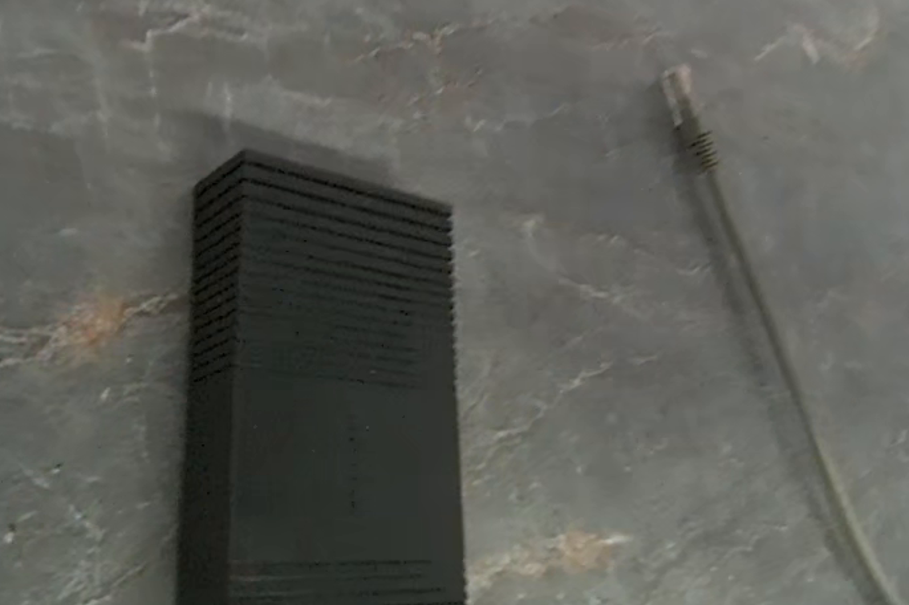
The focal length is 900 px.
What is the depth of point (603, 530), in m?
0.29
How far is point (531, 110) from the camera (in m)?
0.33
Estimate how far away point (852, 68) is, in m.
0.52
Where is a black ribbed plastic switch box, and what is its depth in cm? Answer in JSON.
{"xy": [320, 564], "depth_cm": 20.0}
